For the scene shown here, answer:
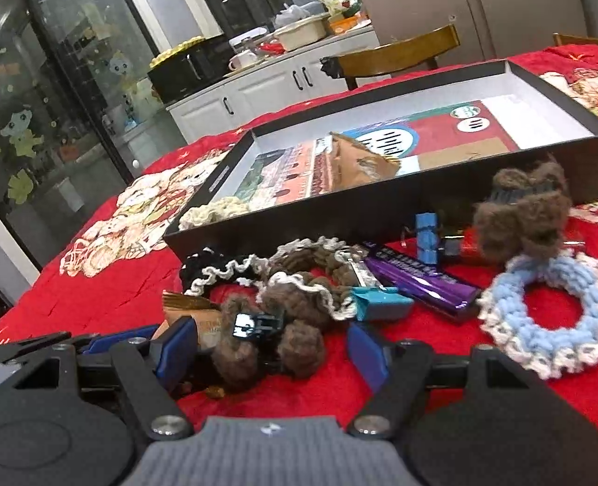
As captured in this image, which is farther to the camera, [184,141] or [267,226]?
[184,141]

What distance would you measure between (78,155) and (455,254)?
1.901m

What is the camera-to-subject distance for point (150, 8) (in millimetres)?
1859

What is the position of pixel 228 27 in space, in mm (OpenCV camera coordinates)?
(-443, -1446, 1975)

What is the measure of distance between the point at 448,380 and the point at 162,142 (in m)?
2.326

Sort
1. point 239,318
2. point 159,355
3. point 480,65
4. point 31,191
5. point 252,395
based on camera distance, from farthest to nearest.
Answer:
point 31,191 > point 480,65 > point 252,395 > point 239,318 > point 159,355

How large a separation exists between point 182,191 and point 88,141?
5.211 feet

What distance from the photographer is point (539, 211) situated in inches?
4.66

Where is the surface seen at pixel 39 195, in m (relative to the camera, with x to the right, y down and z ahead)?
(-1.218, -0.228, 1.302)

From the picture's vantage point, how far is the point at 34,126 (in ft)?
4.166

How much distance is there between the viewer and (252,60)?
69.26 inches

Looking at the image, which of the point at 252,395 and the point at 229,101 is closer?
the point at 252,395

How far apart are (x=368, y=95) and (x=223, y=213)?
0.723ft

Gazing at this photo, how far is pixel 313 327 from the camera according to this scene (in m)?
0.139

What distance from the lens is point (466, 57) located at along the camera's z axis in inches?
42.14

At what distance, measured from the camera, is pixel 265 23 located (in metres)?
1.902

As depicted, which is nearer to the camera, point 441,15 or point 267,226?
point 267,226

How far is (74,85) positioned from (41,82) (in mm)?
205

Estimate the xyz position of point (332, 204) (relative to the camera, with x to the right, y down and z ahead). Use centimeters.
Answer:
(1.9, -2.2, 19.5)

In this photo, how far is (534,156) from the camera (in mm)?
148

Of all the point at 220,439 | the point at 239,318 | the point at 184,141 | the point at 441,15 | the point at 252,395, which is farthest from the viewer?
the point at 184,141

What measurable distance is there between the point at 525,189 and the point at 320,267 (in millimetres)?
125

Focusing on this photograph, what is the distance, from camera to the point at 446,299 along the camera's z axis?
0.144 meters
